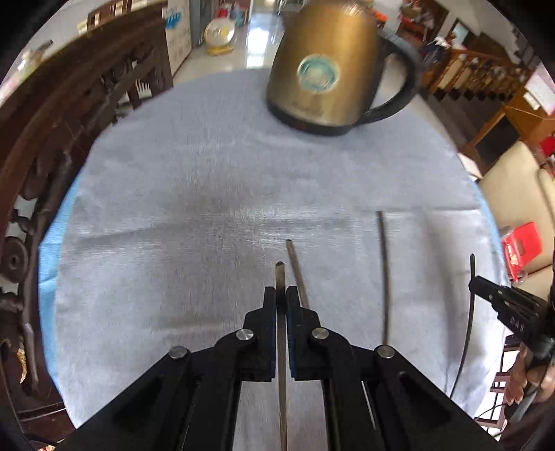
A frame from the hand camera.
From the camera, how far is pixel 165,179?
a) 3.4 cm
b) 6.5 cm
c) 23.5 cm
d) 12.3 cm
c

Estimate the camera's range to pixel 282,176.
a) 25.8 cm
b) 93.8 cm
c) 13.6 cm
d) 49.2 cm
a

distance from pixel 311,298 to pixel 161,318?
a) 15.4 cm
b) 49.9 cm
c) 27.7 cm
a

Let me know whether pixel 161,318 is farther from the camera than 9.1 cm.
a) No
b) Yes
b

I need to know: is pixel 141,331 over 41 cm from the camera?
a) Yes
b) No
b

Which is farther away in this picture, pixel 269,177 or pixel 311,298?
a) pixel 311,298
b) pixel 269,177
b

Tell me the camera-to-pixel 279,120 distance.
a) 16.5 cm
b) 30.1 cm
b

